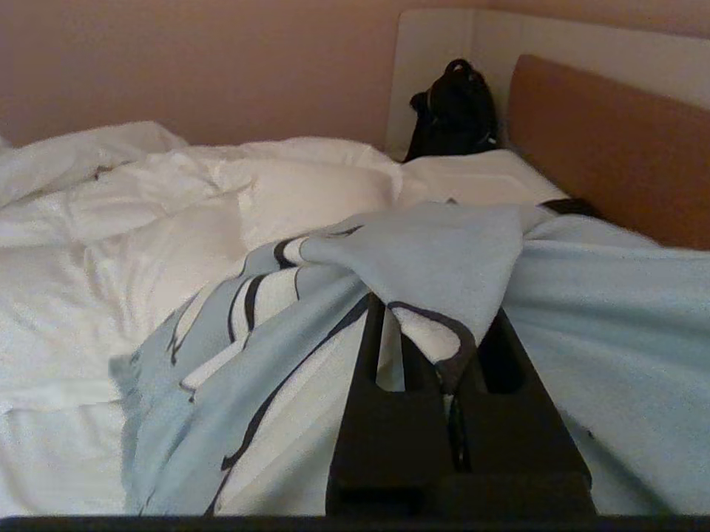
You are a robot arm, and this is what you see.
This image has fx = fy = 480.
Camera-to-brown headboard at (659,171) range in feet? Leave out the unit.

3.1

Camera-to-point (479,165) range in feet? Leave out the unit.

5.0

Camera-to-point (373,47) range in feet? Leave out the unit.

6.6

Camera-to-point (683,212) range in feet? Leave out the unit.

2.9

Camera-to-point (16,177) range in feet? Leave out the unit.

4.0

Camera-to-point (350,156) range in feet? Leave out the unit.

5.2

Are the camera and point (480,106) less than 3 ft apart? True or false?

False

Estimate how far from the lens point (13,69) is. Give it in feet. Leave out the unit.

6.3

